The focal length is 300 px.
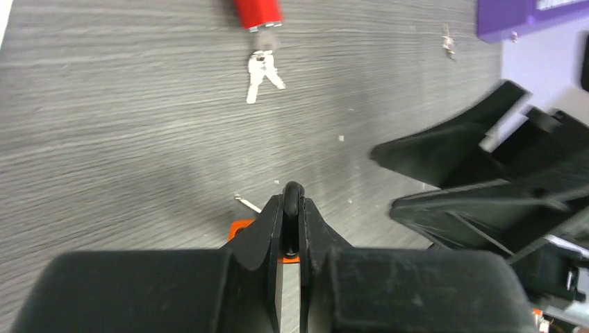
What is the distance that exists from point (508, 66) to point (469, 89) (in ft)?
0.665

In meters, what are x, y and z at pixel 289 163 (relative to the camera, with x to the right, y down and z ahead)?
(-0.004, -0.003, 0.230)

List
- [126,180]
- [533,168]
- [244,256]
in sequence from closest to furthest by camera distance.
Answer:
[244,256]
[126,180]
[533,168]

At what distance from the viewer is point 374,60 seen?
0.294 m

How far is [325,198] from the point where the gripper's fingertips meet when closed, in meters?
0.117

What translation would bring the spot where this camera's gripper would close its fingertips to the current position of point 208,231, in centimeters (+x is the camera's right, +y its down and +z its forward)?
(-5.1, 2.2, 3.8)

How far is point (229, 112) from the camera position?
19.0 cm

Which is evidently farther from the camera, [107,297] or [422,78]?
[422,78]

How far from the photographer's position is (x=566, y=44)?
54.5 centimetres

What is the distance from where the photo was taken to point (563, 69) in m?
0.556

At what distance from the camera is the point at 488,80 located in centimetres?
55.2

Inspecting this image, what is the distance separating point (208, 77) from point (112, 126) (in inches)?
2.36

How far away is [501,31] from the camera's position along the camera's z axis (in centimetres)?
45.9

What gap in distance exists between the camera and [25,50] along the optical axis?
122 mm

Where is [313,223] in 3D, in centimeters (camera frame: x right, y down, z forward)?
(0.7, 2.0, 10.5)

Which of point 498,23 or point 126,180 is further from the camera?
point 498,23

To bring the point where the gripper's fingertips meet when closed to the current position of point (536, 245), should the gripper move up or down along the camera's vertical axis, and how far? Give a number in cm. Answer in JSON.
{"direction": "down", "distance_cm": 2.9}

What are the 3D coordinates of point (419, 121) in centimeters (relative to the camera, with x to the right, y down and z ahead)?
(15.5, -5.6, 37.2)

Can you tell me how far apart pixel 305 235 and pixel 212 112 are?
11.7cm

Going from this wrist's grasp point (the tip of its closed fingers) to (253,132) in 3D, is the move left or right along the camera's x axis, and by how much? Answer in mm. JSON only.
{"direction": "left", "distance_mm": 25}

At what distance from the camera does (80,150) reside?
13.8 centimetres

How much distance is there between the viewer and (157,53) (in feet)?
0.516

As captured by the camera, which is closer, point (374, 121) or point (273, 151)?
point (273, 151)

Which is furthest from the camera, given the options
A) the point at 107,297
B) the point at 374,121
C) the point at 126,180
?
the point at 374,121

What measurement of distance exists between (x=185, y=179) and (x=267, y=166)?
6.1cm

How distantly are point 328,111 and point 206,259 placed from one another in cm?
23.1

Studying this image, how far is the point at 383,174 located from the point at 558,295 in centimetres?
27.7
